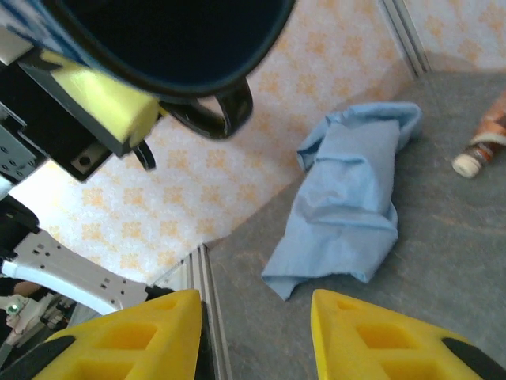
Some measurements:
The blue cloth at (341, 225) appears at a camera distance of 0.483 m.
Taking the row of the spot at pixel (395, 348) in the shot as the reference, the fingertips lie above it.
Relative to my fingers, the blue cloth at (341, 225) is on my right.
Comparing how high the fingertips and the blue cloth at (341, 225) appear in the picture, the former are lower.
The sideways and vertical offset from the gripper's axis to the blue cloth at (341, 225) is 0.134 m right and 0.192 m down.
